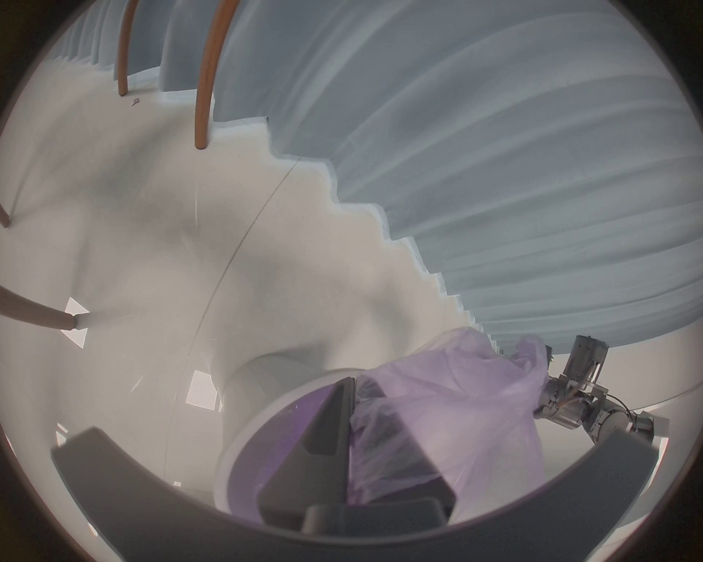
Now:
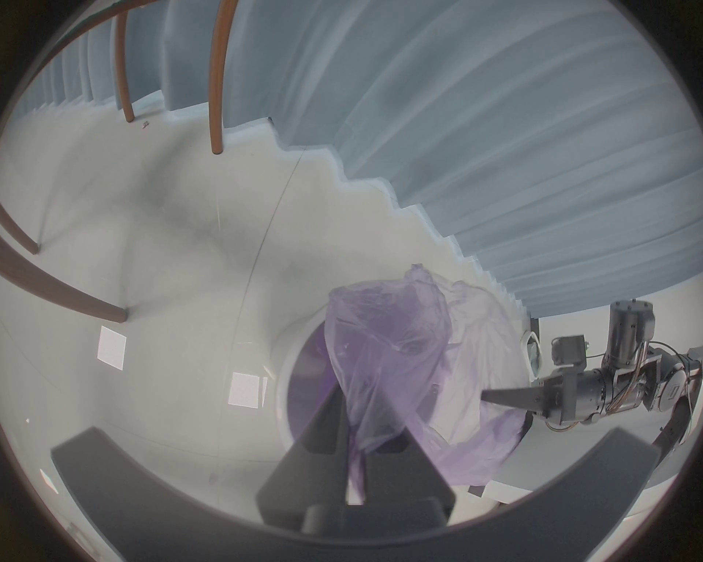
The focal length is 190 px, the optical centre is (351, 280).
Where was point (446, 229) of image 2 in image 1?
[435, 266]
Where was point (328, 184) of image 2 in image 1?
[318, 203]
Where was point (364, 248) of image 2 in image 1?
[345, 280]
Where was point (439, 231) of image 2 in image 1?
[426, 266]
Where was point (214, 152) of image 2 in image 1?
[197, 146]
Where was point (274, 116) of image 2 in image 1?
[271, 117]
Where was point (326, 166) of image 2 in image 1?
[319, 182]
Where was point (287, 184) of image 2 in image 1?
[271, 197]
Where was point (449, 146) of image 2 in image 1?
[455, 184]
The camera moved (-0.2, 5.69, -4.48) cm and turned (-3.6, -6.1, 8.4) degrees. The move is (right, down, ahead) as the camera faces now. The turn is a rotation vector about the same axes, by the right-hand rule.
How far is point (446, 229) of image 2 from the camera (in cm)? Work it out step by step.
In image 1: (435, 266)
Lens distortion: too large to triangulate
Depth ≈ 67.0 cm
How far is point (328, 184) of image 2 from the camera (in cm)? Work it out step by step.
In image 1: (318, 203)
Lens distortion: too large to triangulate
Depth ≈ 51.3 cm
